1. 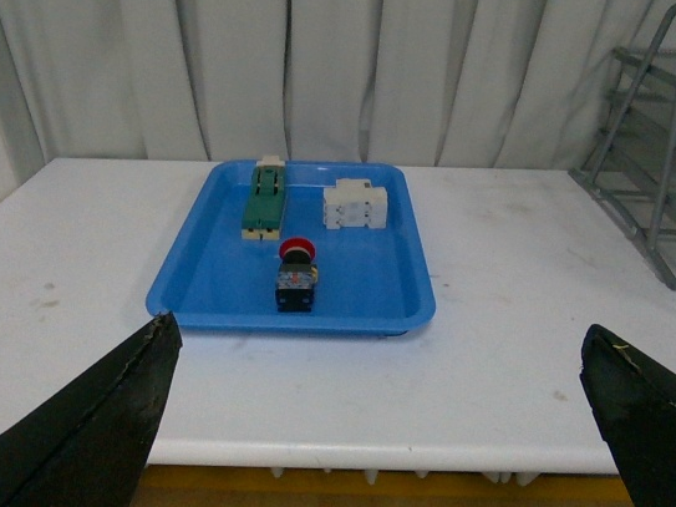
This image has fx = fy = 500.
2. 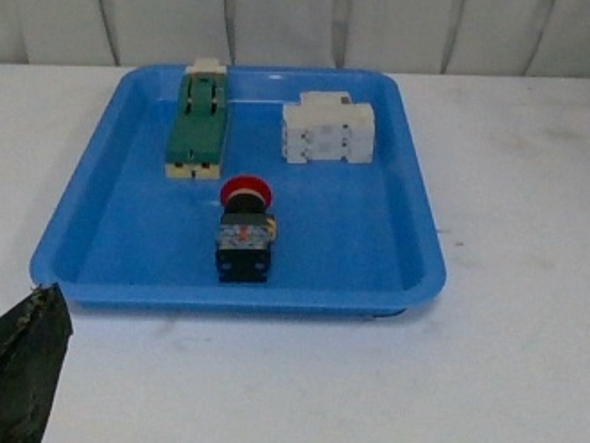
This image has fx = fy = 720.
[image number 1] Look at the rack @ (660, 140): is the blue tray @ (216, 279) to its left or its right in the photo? left
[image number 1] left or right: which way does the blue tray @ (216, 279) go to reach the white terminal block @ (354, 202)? right
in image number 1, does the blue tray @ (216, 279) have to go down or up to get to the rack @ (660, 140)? up
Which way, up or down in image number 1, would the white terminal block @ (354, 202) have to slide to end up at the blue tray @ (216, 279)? down
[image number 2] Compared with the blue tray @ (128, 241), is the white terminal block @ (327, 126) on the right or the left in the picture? right
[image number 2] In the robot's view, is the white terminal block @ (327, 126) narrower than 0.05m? no
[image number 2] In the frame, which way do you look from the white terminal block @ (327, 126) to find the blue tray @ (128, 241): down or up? down
